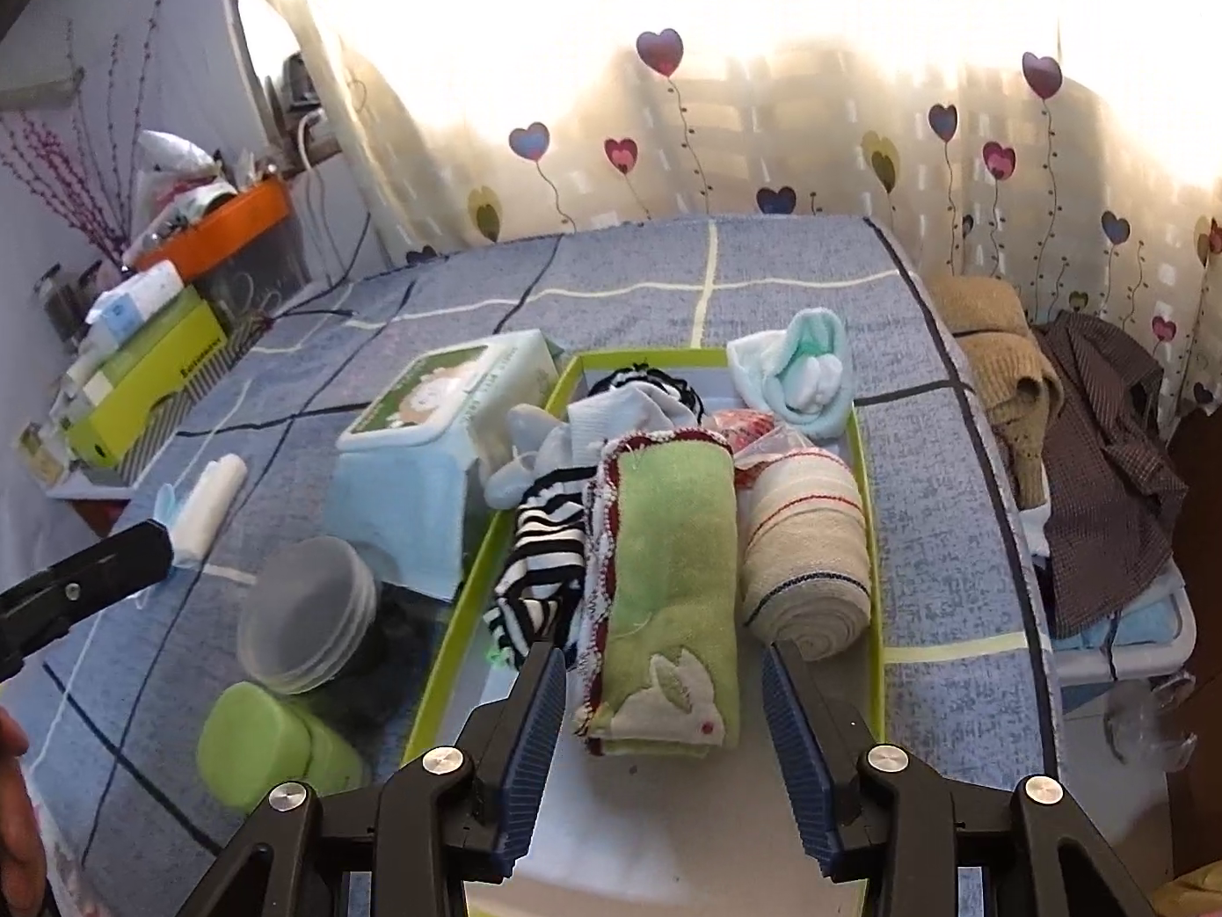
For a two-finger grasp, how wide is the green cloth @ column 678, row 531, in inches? about 1.6 inches
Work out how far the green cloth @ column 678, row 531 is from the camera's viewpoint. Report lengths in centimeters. about 18.2 centimeters
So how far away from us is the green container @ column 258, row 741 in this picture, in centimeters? about 14.0 centimeters
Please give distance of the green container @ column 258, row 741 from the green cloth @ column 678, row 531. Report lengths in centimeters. about 17.1 centimeters
